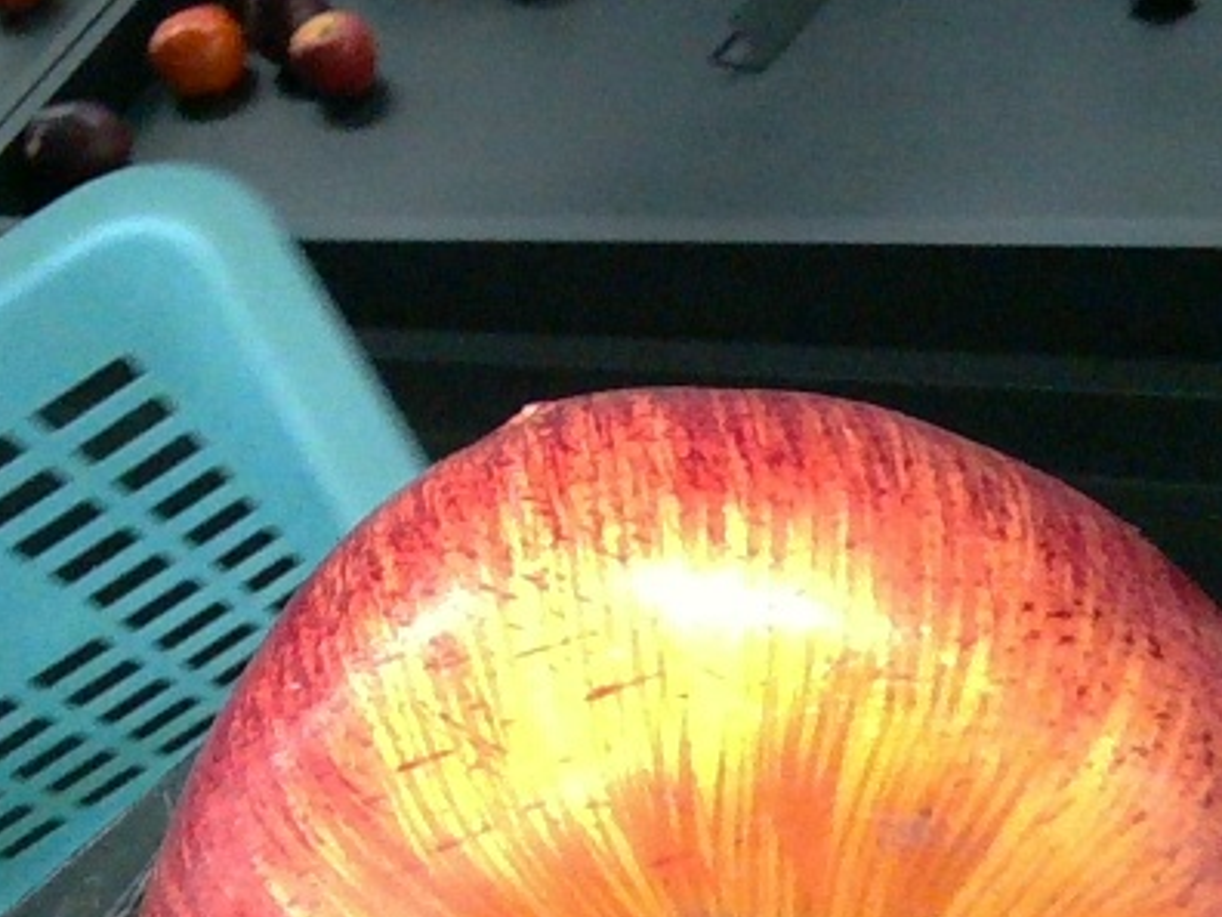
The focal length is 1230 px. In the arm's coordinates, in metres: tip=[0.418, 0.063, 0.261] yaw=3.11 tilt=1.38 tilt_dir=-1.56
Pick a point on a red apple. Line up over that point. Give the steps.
Red apple: at (769, 835)
Going straight down, the gripper lands at: (730, 781)
Gap right in the picture ≈ 0.004 m
Gap up in the picture ≈ -0.028 m
Picture right, in the arm's axes = (cos(yaw), sin(yaw)) = (cos(3.11), sin(3.11)) = (-1.000, 0.032)
Picture up, in the arm's axes = (-sin(yaw), cos(yaw)) = (-0.032, -1.000)
Move = gap right · picture right + gap up · picture up = 0.004 · (-1.000, 0.032) + (-0.028) · (-0.032, -1.000) = (-0.003, 0.028) m
Goal = tip + move = (0.418, 0.063) + (-0.003, 0.028) = (0.415, 0.091) m
Length of the move = √((-0.003)² + 0.028²) = 0.028 m
Lined up already (within 0.02 m)? 0.028 ≥ 0.02, so no
